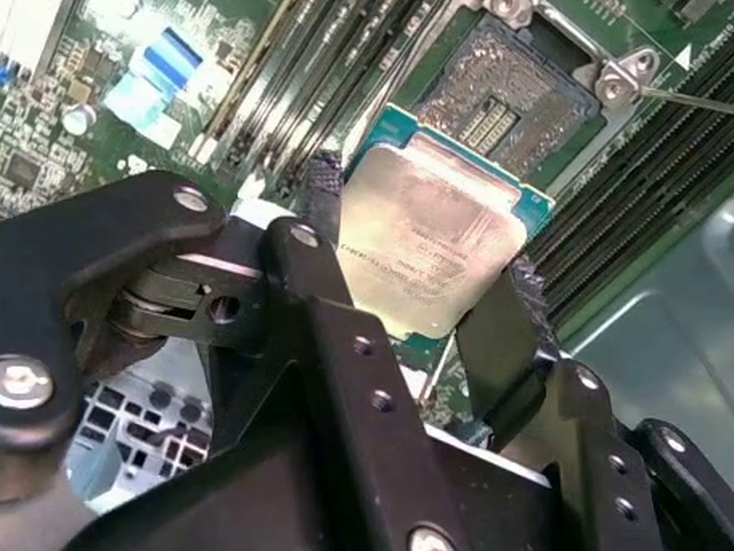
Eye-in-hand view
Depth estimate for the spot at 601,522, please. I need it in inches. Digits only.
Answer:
3.1
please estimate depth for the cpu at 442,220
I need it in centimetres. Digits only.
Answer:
14.2
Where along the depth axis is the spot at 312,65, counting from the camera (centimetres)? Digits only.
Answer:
21.2
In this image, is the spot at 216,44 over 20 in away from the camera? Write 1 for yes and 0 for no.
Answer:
0
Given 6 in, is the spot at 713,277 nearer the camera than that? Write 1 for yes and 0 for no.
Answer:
0
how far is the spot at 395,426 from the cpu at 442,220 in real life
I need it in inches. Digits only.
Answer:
2.9
